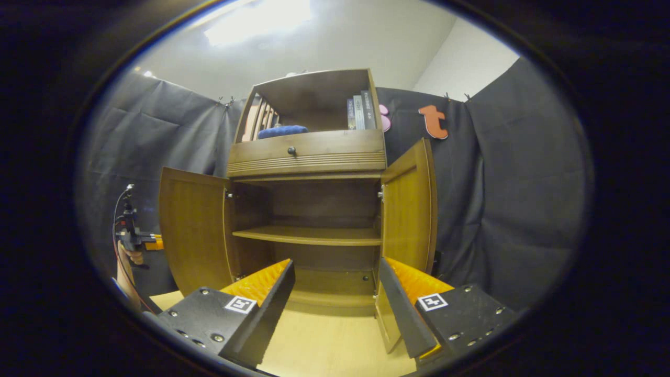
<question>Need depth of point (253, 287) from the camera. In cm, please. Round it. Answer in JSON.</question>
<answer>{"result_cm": 9}</answer>
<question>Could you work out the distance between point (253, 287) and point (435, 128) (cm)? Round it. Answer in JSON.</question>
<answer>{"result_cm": 112}</answer>
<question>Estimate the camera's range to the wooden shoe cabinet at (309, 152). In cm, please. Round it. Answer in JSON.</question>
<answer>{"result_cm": 48}</answer>
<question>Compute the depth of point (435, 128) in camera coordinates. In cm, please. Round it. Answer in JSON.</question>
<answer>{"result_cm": 82}</answer>
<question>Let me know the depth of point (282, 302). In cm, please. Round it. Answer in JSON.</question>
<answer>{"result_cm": 10}</answer>
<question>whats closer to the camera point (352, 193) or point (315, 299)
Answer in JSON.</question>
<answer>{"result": "point (315, 299)"}</answer>
